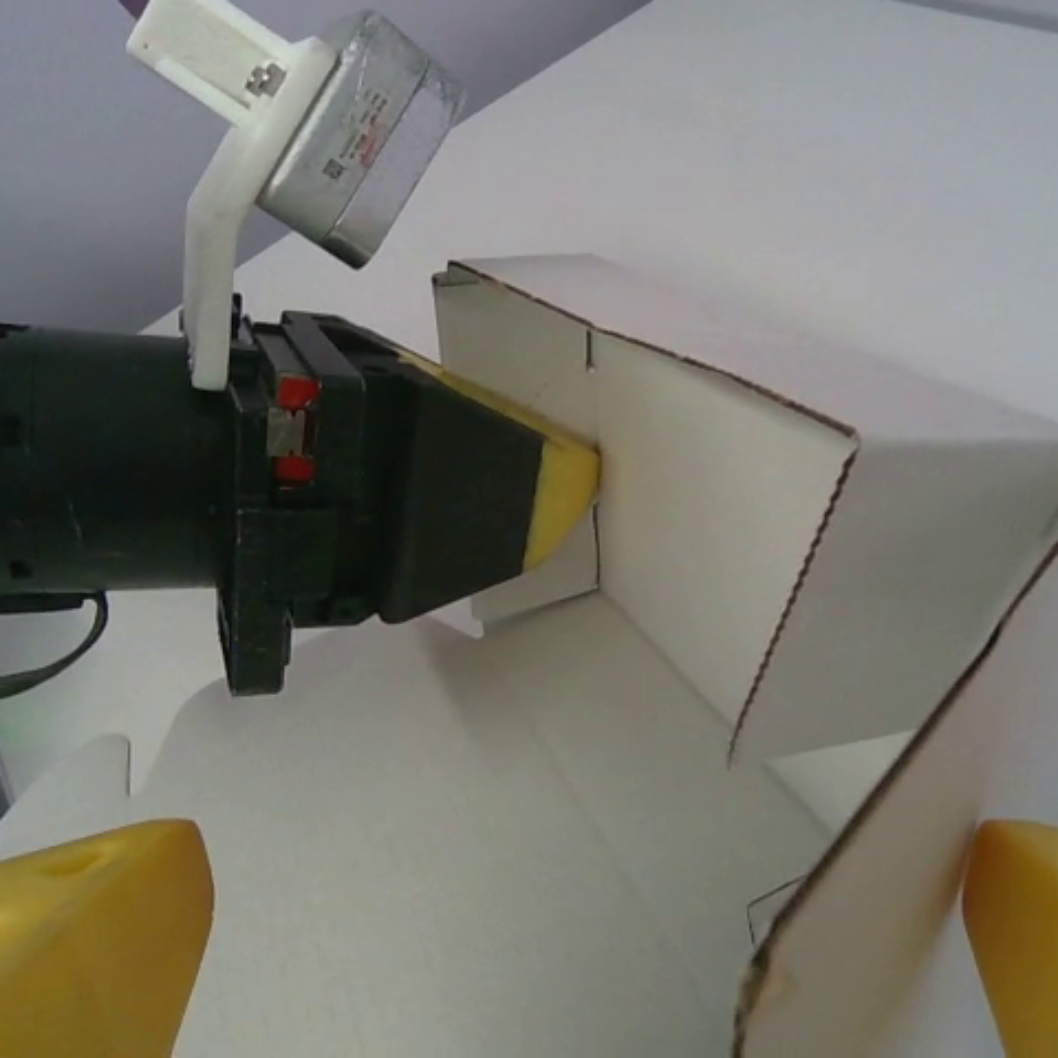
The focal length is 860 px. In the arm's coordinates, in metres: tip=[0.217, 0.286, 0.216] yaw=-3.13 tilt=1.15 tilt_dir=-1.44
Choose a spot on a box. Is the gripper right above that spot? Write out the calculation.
Box: at (543, 836)
Going straight down, the gripper lands: below the image
Error right in the image ≈ -0.074 m
Error up in the image ≈ 0.074 m
Image right, in the arm's axes = (cos(yaw), sin(yaw)) = (cos(-3.13), sin(-3.13)) = (-1.000, -0.012)
Image up, in the arm's axes = (-sin(yaw), cos(yaw)) = (0.012, -1.000)
Move = error right · image right + error up · image up = -0.074 · (-1.000, -0.012) + 0.074 · (0.012, -1.000) = (0.075, -0.073) m
Target = tip + move = (0.217, 0.286) + (0.075, -0.073) = (0.292, 0.213) m
Distance to move = √(0.075² + (-0.073)²) = 0.105 m
Lined up (within 0.02 m)? 0.105 ≥ 0.02, so no
